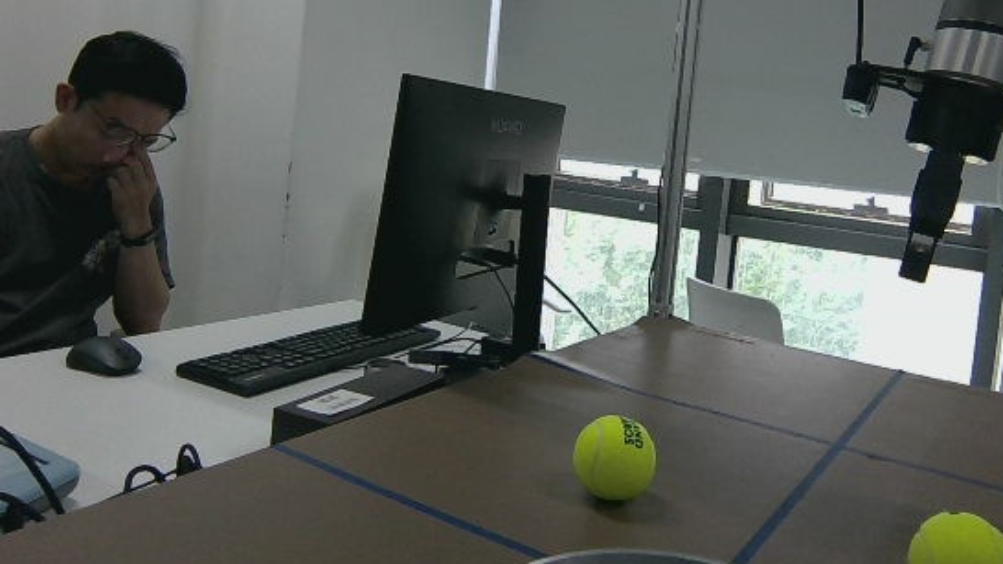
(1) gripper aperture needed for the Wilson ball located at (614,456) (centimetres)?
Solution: about 6.6 cm
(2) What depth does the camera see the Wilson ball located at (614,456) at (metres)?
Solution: about 0.686 m
